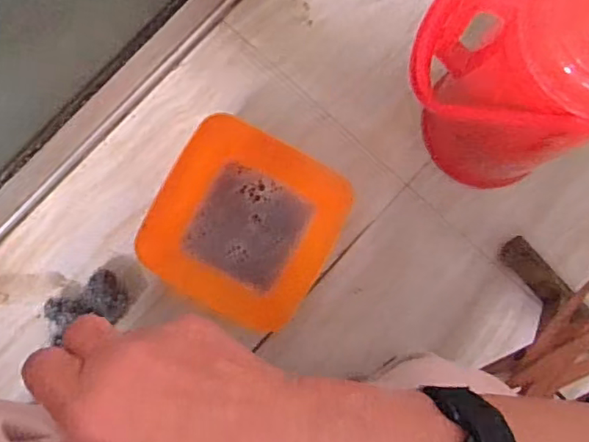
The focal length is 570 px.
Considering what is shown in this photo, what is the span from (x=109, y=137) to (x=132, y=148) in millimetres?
34

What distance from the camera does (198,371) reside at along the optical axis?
0.688 feet

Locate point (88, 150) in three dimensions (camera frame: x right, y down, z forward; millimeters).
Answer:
(-263, -90, 729)

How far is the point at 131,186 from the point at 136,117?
0.298 ft

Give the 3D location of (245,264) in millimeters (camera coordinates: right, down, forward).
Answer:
(-60, 54, 704)

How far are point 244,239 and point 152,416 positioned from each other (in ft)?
1.67

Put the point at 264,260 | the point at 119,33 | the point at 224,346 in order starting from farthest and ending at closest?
the point at 264,260 → the point at 119,33 → the point at 224,346

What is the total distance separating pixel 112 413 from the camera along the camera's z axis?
19.6 centimetres

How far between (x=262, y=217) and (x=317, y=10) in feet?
0.94

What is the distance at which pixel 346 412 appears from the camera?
21.4cm

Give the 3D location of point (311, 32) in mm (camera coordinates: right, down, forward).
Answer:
(22, -248, 752)

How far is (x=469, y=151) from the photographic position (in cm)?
71.4

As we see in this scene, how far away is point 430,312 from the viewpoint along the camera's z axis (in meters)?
0.73

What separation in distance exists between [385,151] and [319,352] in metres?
0.27

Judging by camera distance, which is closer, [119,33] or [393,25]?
[119,33]

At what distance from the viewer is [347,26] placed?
75.4cm

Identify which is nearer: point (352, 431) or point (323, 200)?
point (352, 431)

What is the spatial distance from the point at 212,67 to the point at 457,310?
44.4 cm

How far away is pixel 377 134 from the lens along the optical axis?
0.74m

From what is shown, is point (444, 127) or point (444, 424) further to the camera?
point (444, 127)

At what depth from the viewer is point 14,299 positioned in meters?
0.71

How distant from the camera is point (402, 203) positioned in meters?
0.73

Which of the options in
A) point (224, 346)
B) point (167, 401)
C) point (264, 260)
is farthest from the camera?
point (264, 260)
